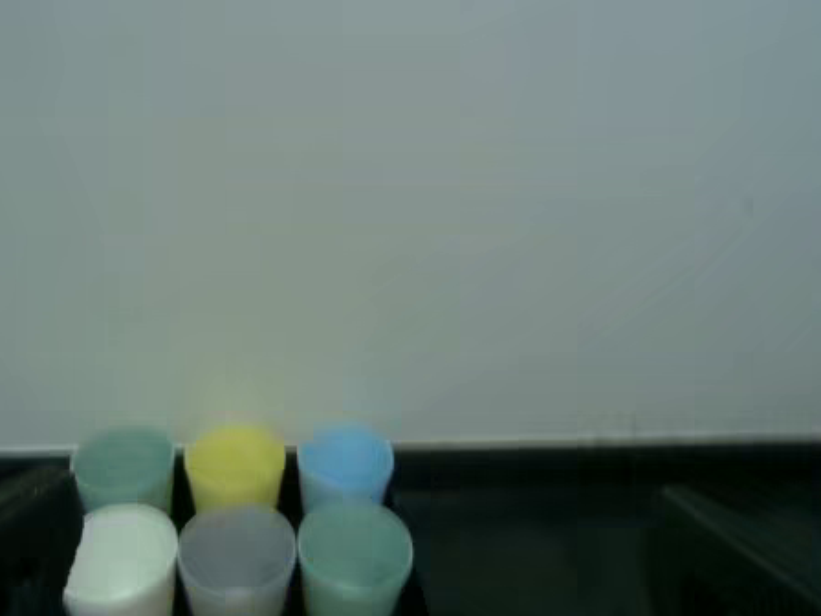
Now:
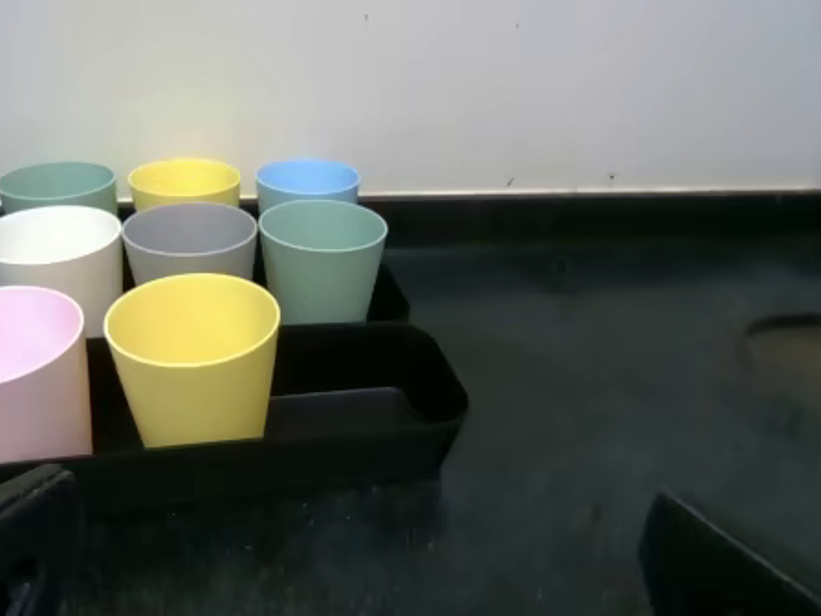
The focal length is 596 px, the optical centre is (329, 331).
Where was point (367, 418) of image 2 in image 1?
out of view
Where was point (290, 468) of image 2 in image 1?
out of view
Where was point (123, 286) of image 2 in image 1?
[173, 593]
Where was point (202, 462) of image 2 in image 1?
out of view
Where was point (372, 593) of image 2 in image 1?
out of view
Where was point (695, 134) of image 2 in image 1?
[720, 394]
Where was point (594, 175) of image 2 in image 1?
[620, 428]
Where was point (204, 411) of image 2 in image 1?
out of view
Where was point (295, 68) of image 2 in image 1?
[340, 354]
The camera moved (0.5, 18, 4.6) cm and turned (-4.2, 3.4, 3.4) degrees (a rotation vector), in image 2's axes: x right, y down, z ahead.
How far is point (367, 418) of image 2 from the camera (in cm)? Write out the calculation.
Match in image 1: out of view, so can't triangulate
Depth: about 33.0 cm
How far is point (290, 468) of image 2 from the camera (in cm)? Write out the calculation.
Match in image 1: out of view, so can't triangulate
Depth: about 26.8 cm
